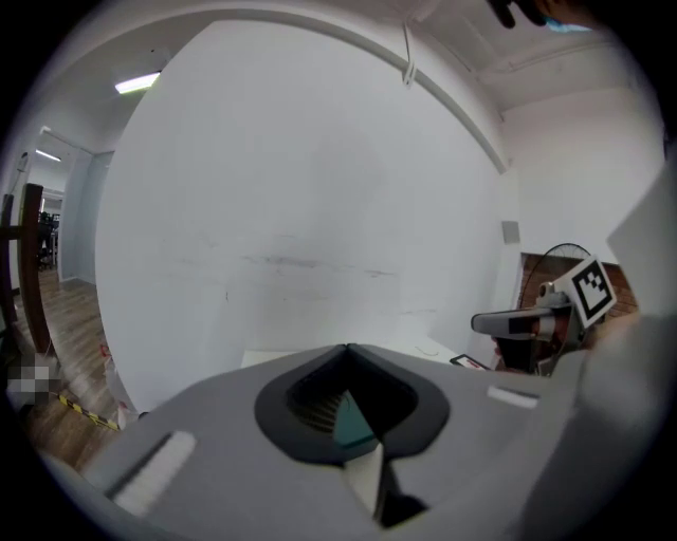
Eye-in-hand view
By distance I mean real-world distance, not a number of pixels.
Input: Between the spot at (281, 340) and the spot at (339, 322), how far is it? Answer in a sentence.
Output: From the spot at (339, 322) to the spot at (281, 340) it is 18.9 cm.
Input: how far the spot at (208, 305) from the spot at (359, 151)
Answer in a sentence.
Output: The spot at (208, 305) and the spot at (359, 151) are 64.5 cm apart.
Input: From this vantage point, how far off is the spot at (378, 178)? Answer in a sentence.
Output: Relative to the camera, the spot at (378, 178) sits at a depth of 48.5 cm.
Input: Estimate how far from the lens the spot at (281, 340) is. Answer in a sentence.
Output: Relative to the camera, the spot at (281, 340) sits at a depth of 44.5 cm.
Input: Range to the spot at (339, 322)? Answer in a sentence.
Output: From the viewpoint of this photo, the spot at (339, 322) is 50.9 cm away.
